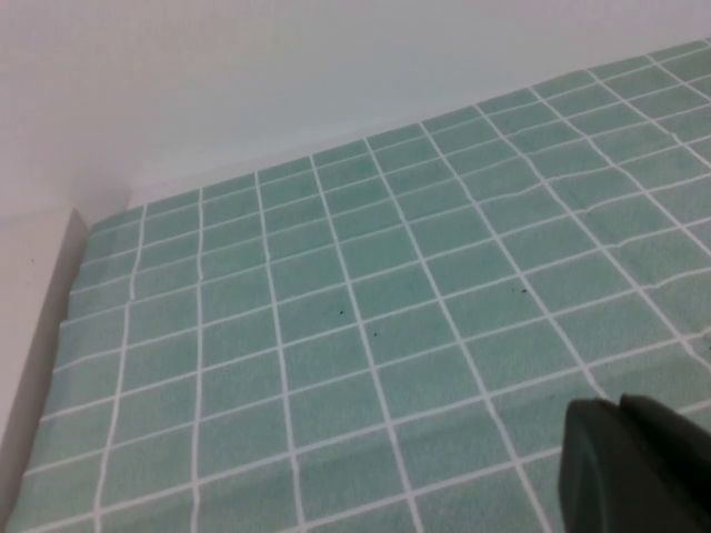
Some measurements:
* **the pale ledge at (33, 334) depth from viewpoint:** 16.0 inches.
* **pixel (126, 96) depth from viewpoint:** 20.0 inches.
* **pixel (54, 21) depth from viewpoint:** 18.4 inches.
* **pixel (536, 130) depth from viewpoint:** 19.9 inches.
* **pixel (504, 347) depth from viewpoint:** 13.3 inches.
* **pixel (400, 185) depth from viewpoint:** 18.8 inches.
